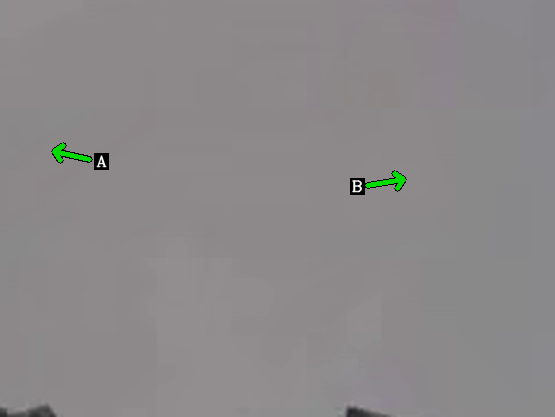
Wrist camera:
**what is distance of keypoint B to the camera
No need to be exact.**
About 504 millimetres.

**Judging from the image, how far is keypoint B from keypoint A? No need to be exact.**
About 273 millimetres.

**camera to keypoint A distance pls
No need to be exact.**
About 601 millimetres.

